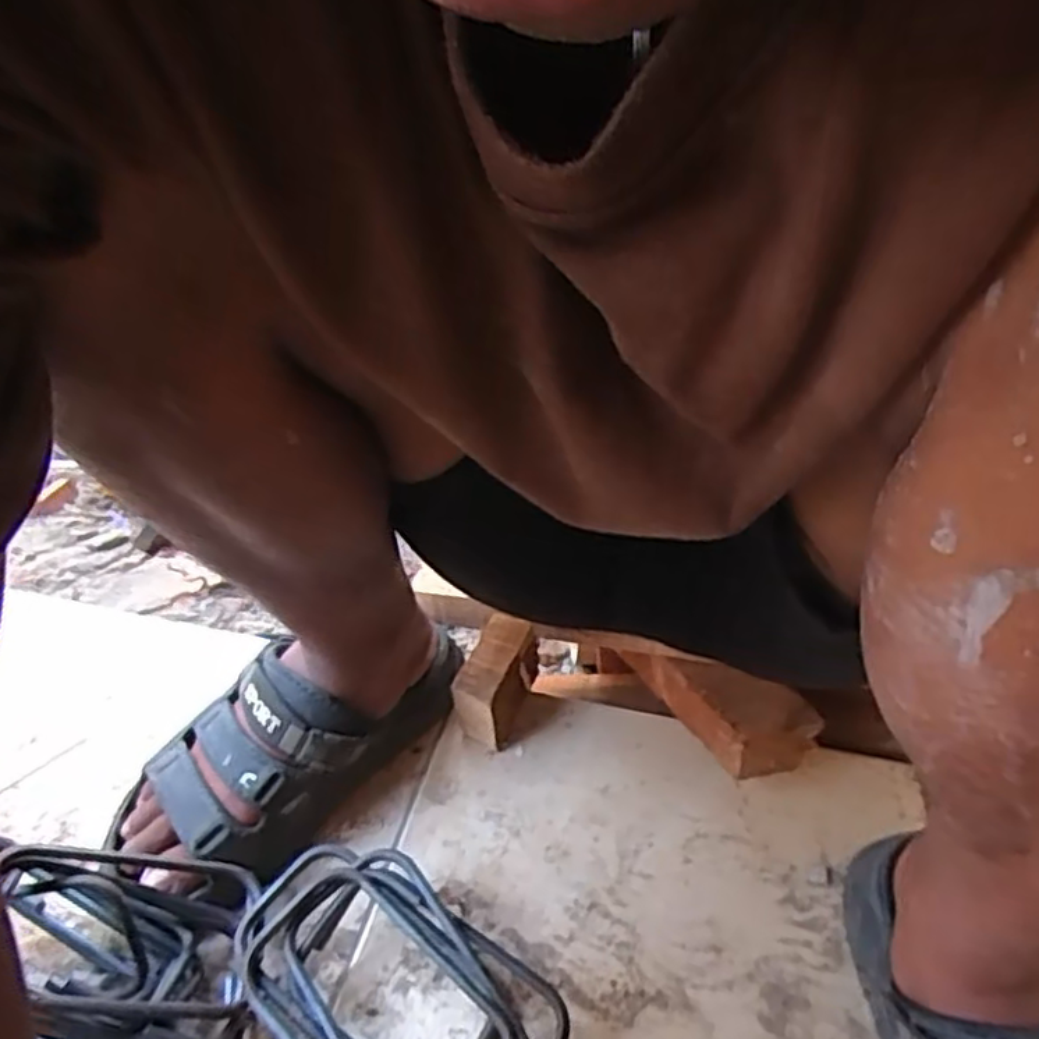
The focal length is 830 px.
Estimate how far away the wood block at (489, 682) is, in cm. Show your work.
Opposite edges: (519, 620), (470, 738)
Physical span: about 9.1 cm
Span in the image = sqrt((519 - 470)^2 + (738 - 620)^2) = 128 px
Distance from the camera = focal length * physical span / span in the image = 830 * 9.1 / 128 = 59.0 cm
